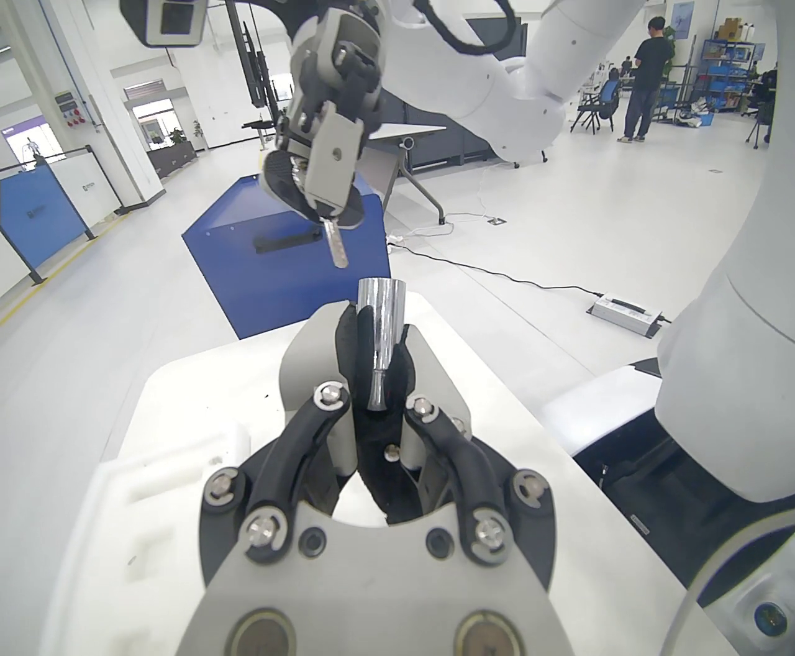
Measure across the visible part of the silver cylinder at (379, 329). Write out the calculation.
Actual span ≈ 5.1 cm
Opposite edges: (375, 410), (382, 277)
Span in pixels = √((382 − 375)² + (410 − 277)²) = 133 px
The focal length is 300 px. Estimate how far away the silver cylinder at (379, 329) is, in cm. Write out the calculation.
Depth = focal length × actual span / span in pixels = 300 × 5.1 / 133 = 11.5 cm
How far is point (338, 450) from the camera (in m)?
0.09
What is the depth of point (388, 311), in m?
0.11
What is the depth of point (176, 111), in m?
5.43
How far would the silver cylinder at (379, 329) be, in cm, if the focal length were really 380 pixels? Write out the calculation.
Depth = focal length × actual span / span in pixels = 380 × 5.1 / 133 = 14.6 cm
